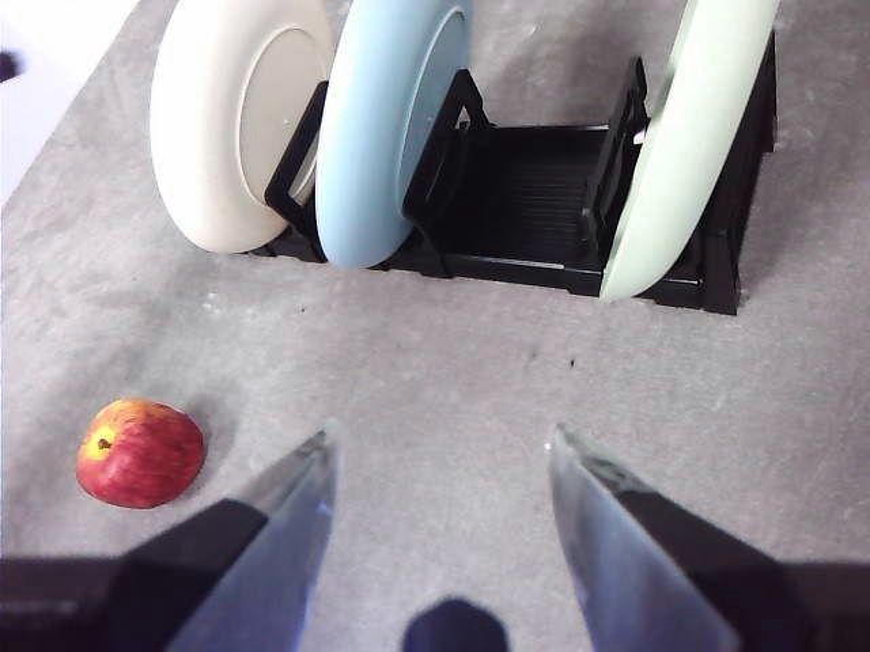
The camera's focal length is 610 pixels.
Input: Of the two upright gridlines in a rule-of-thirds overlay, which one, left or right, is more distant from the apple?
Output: right
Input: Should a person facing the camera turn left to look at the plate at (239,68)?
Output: no
